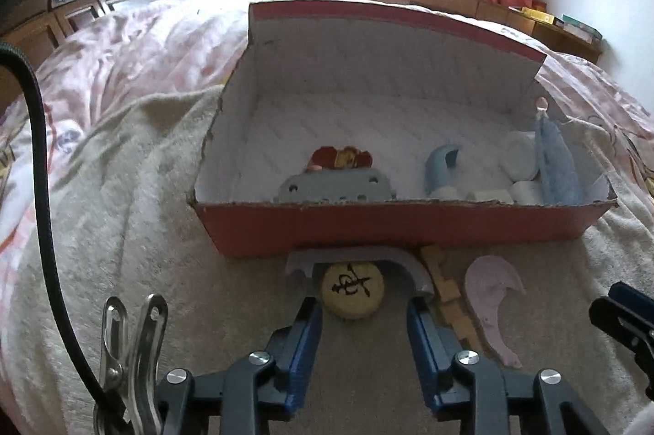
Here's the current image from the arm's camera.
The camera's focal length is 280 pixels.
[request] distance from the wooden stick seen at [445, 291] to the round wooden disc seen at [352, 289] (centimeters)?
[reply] 4.9cm
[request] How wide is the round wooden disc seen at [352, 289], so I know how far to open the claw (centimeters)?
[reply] 3.2cm
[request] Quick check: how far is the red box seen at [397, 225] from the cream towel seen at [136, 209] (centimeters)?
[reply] 17.0cm
